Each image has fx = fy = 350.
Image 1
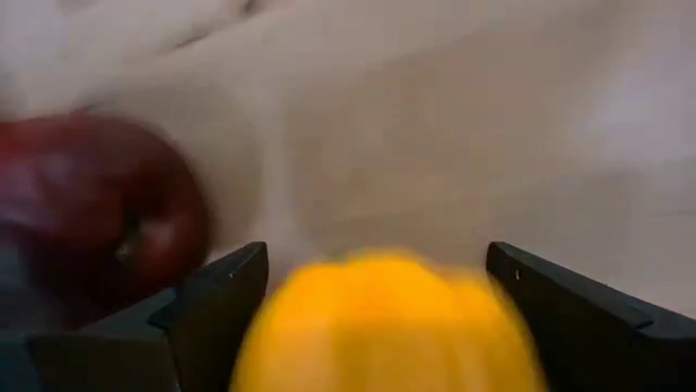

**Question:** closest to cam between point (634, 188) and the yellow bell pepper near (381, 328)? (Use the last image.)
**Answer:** the yellow bell pepper near (381, 328)

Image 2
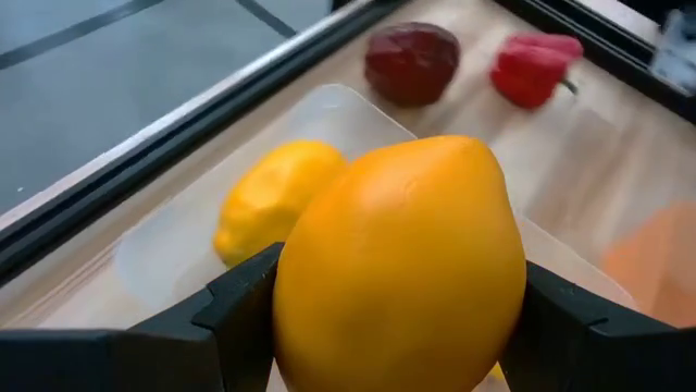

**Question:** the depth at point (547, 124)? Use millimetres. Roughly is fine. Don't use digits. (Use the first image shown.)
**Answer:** ninety-three millimetres

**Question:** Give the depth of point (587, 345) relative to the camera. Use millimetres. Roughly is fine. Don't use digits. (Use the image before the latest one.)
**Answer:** sixty-nine millimetres

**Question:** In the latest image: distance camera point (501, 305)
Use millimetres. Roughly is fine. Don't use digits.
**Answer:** seventy millimetres

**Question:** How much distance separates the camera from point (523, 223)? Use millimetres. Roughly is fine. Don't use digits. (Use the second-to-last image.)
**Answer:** one hundred three millimetres

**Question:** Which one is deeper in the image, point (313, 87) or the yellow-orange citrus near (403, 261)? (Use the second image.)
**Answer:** point (313, 87)

